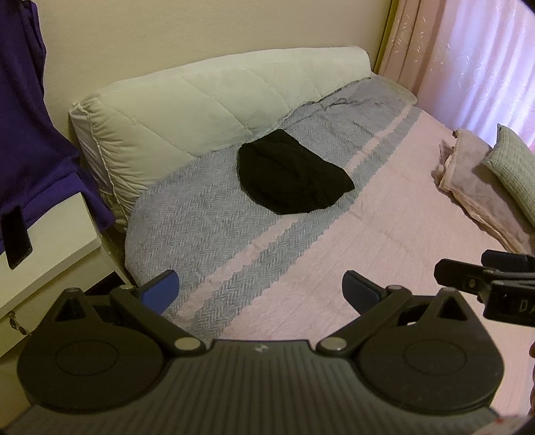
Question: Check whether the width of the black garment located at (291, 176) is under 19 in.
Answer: Yes.

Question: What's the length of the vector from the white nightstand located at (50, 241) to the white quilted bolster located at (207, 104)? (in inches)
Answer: Around 18.9 in.

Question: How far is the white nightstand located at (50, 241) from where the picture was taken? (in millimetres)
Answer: Around 320 mm.

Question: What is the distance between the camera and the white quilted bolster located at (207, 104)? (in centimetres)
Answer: Around 57.7 cm.

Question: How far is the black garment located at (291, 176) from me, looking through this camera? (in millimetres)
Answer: Around 605 mm.

